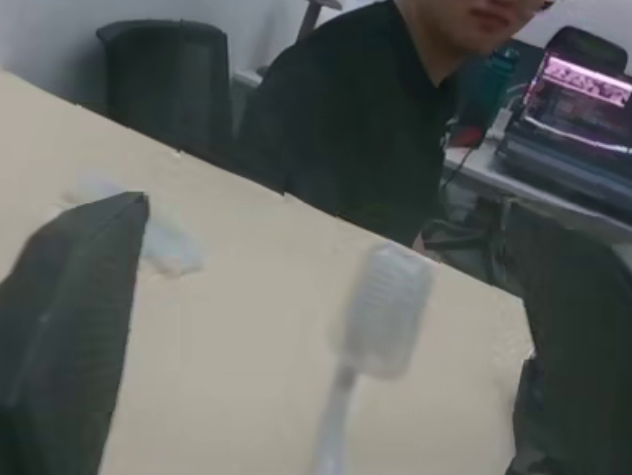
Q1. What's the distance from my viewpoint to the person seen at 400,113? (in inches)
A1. The depth is 34.7 inches.

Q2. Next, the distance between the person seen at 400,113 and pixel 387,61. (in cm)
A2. 7.4 centimetres

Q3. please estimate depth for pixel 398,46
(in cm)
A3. It's 87.3 centimetres away.

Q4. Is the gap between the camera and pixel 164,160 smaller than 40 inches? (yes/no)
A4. yes

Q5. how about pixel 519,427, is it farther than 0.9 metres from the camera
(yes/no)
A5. no

